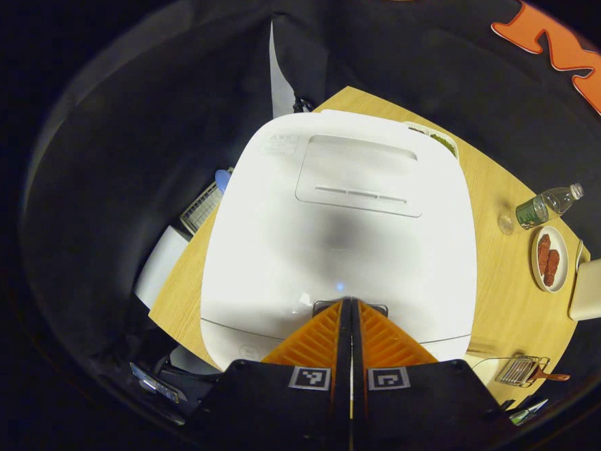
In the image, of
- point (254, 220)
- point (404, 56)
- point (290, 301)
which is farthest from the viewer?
point (404, 56)

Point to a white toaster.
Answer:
[592,288]

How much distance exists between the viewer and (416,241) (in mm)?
154

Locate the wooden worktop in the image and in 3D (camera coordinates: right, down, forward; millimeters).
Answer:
[503, 293], at (392, 164, 272)

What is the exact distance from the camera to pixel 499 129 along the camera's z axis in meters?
0.322

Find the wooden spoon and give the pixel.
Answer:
(551, 376)

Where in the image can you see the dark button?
(379, 310)

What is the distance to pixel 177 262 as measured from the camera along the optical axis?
31.8 centimetres

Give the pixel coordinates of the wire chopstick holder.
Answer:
(519, 370)

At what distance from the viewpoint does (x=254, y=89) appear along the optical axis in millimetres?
701

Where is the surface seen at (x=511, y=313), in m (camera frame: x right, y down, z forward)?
(0.417, 0.221, 0.253)

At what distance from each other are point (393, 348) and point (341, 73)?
75.3cm

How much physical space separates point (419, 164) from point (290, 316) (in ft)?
0.618

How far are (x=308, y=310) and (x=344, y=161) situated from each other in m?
0.142

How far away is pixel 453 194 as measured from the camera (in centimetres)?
16.6

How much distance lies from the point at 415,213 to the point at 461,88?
47.6 cm

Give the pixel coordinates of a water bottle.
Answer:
(548,205)

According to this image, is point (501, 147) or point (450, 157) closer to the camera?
point (450, 157)

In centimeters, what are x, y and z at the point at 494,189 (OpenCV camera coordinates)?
(45.6, -9.8, 36.1)

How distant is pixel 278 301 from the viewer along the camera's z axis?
0.145 metres

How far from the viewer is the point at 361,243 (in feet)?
0.516

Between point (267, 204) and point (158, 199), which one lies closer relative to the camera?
point (267, 204)

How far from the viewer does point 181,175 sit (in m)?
0.747
